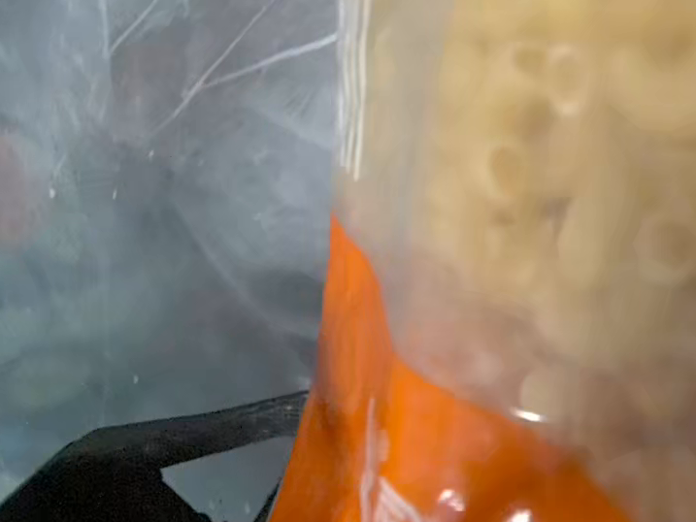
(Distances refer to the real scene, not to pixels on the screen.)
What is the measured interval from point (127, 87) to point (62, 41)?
0.207 ft

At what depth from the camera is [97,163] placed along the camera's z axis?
338 millimetres

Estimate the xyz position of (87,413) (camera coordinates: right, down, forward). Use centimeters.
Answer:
(-11.6, 7.1, 38.1)

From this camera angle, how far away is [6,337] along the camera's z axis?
47.1 centimetres

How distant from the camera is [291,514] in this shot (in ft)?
0.498

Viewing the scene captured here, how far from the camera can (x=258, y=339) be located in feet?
0.806

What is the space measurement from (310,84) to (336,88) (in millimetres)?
13

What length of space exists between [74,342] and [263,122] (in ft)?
0.659

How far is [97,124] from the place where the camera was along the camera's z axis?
1.092 feet

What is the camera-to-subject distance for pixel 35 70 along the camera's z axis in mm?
382

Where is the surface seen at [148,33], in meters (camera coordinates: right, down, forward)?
(-0.066, -0.078, 0.286)

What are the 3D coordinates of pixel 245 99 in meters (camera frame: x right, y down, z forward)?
(-0.028, -0.048, 0.237)

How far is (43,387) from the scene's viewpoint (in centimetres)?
42.8

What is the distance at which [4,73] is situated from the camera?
41.5cm

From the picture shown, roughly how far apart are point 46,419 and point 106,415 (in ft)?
0.278

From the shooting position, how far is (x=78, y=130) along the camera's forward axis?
35.0cm
